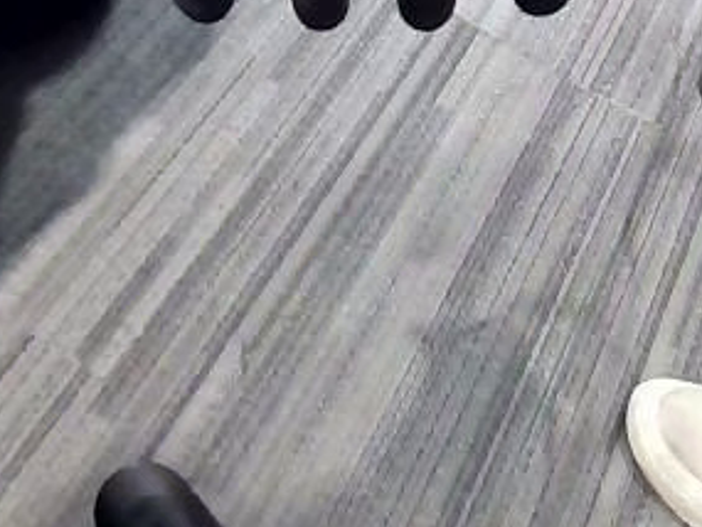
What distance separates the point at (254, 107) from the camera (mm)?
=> It's 662 millimetres away.
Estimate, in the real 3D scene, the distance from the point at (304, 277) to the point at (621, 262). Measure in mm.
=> Best guess: 265 millimetres.
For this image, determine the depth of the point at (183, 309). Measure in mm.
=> I'd estimate 602 millimetres.
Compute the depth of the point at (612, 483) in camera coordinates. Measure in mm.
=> About 578 millimetres.
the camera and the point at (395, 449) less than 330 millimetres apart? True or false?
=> false
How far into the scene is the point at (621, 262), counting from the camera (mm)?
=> It's about 634 millimetres away.
